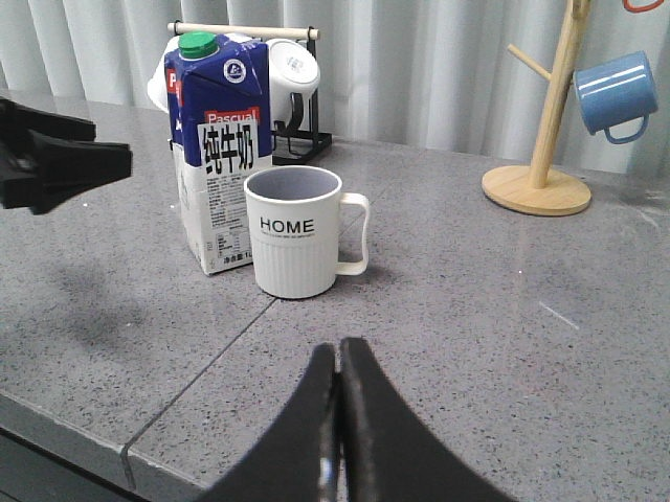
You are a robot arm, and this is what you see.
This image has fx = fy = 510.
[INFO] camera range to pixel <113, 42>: 102.7 cm
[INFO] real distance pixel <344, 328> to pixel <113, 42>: 88.3 cm
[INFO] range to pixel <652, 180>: 69.6 cm
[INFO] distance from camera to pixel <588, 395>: 35.4 cm
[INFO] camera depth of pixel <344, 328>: 41.8 cm
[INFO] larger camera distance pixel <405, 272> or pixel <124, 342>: pixel <405, 272>
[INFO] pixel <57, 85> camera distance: 112.2 cm
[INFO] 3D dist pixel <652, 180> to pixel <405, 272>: 42.6 cm
